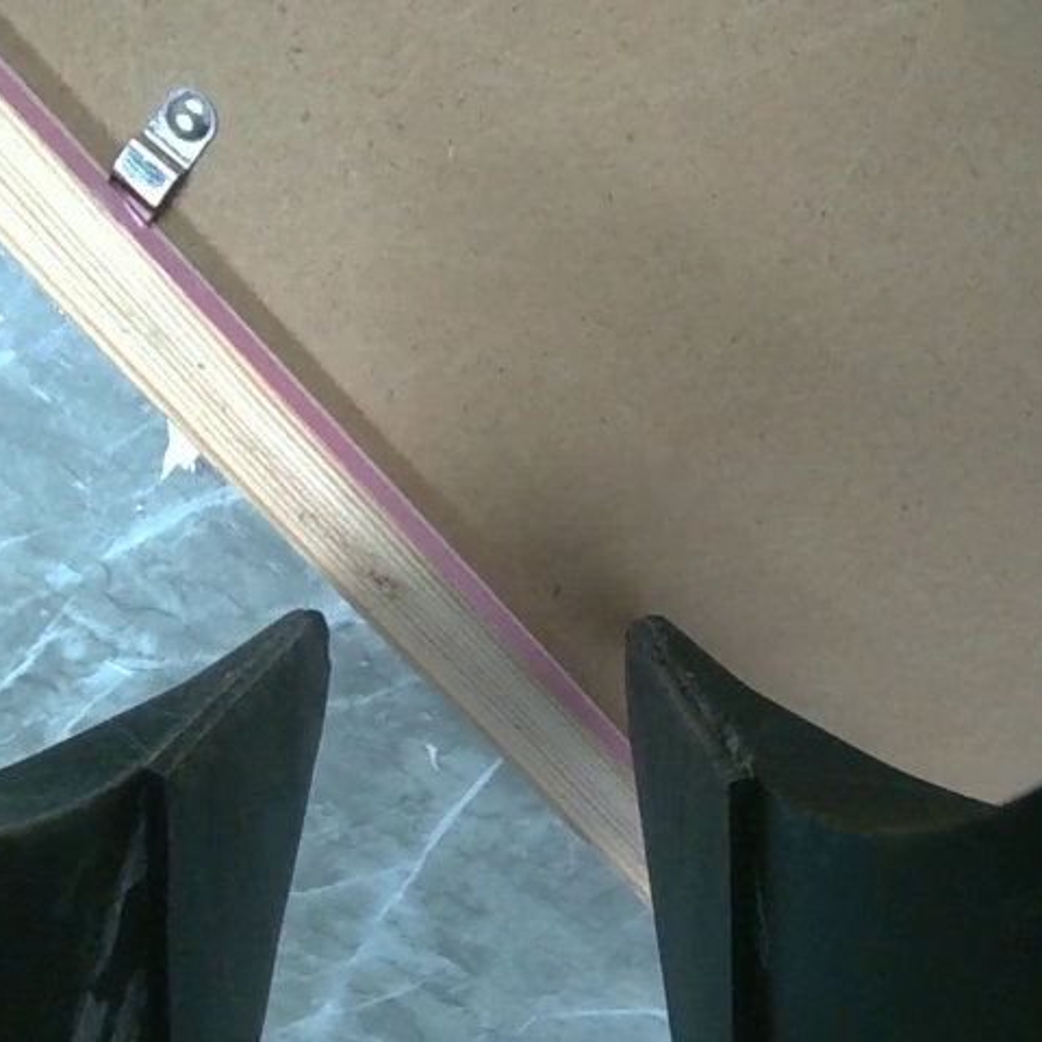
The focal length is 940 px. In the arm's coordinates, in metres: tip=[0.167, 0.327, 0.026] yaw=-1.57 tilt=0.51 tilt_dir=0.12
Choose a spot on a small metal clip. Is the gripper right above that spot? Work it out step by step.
Small metal clip: pixel (153, 163)
Spot straight below the gripper: (475, 634)
Gap right in the picture ~ -0.044 m
Gap up in the picture ~ 0.070 m
Picture right, in the arm's axes = (cos(yaw), sin(yaw)) = (cos(-1.57), sin(-1.57)) = (0.001, -1.000)
Picture up, in the arm's axes = (-sin(yaw), cos(yaw)) = (1.000, 0.001)
Move = gap right * picture right + gap up * picture up = -0.044 * (0.001, -1.000) + 0.070 * (1.000, 0.001) = (0.070, 0.044) m
Target = tip + move = (0.167, 0.327) + (0.070, 0.044) = (0.237, 0.371) m
Distance to move = sqrt(0.070**2 + 0.044**2) = 0.083 m
Lined up (within 0.02 m)? 0.083 >= 0.02, so no
